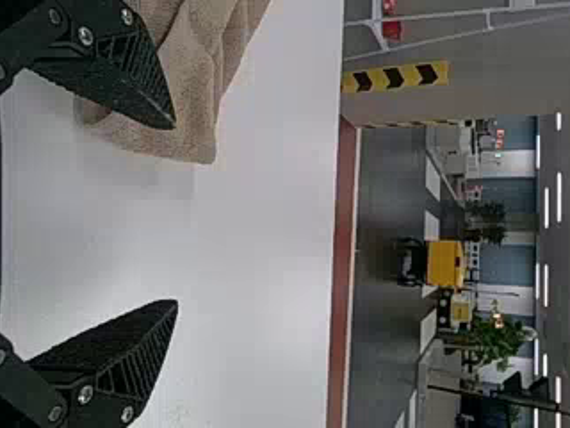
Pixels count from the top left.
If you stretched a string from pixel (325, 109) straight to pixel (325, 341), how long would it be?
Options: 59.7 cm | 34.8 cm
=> 34.8 cm
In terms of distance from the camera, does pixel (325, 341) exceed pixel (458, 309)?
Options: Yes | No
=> No
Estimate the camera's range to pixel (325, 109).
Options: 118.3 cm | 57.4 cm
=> 57.4 cm
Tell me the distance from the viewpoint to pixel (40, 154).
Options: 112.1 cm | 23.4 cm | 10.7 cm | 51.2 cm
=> 23.4 cm
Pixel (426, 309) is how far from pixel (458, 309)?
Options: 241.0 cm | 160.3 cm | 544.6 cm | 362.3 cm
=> 160.3 cm
